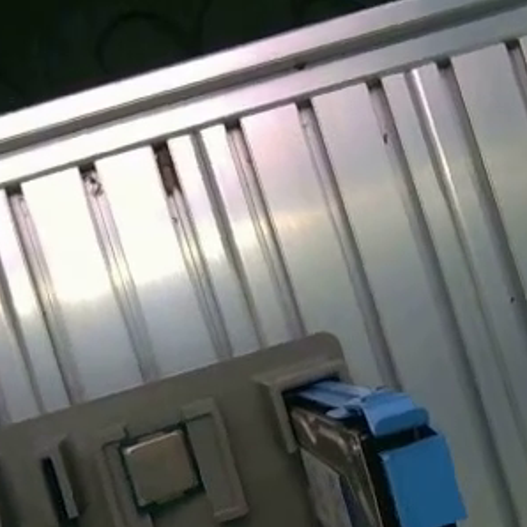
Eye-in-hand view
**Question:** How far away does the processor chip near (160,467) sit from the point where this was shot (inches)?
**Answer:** about 13.7 inches

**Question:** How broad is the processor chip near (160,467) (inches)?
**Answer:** about 1.3 inches

